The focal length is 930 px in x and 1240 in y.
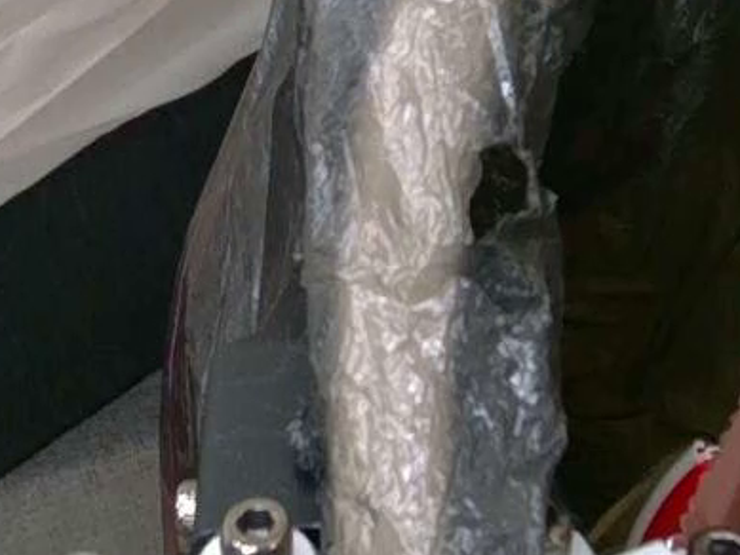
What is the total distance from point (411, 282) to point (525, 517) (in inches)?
0.83

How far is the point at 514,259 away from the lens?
0.331 feet

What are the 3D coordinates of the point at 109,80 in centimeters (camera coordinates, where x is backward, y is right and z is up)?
(-32.7, -9.4, 5.3)

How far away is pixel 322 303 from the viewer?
103mm

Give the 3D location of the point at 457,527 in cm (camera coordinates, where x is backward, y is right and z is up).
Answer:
(-9.4, 0.8, -1.9)

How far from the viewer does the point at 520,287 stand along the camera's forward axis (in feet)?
0.329

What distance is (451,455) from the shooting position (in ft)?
0.313

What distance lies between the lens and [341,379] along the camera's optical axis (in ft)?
0.327

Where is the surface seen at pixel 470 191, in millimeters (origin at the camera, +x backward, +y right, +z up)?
(-99, 10, 7)

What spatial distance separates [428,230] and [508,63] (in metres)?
0.016

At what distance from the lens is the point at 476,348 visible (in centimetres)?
9.8

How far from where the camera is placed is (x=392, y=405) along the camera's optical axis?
9.7cm

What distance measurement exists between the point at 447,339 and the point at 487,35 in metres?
0.025

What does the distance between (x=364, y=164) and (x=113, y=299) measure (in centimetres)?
36.2

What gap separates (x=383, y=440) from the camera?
0.316ft

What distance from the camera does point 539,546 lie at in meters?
0.097
